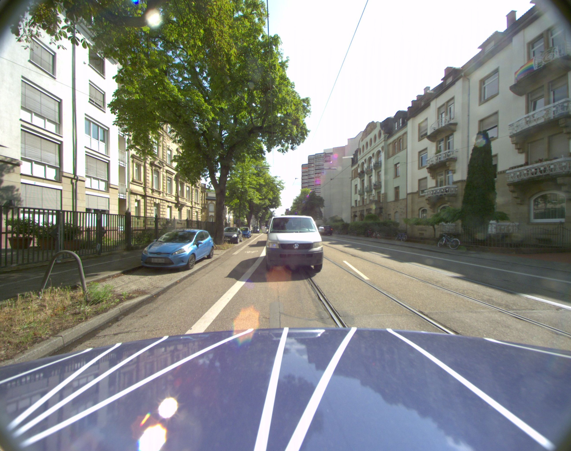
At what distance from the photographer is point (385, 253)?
40.1 ft

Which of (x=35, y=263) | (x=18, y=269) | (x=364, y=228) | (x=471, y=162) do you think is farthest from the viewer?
(x=364, y=228)

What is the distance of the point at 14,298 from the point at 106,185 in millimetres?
16191

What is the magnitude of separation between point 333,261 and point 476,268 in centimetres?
555

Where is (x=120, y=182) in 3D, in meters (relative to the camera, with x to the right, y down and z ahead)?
(-15.50, -4.24, 18.69)

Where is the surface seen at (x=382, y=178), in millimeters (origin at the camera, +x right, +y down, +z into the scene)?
(15669, -8060, 32883)

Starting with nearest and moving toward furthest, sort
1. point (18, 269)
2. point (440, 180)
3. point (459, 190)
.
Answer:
1. point (18, 269)
2. point (459, 190)
3. point (440, 180)

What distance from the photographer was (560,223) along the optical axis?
41.3ft

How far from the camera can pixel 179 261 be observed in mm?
6869

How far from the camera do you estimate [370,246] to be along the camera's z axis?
1586 cm

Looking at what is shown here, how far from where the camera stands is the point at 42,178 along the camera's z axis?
12194mm

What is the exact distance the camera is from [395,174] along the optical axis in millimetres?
30139

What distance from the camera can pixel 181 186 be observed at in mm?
30237

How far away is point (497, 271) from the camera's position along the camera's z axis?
7.58 meters

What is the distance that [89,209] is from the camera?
15.2 meters

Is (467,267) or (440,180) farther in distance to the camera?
(440,180)

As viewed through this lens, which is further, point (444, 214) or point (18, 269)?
point (444, 214)

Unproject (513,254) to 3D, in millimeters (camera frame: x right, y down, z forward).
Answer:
(12022, 1392, 10623)

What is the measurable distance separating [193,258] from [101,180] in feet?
49.7

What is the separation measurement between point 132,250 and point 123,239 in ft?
2.51

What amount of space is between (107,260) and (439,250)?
18.4 meters

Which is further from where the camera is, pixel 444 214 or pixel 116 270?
pixel 444 214

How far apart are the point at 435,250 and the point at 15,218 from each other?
19.8 meters
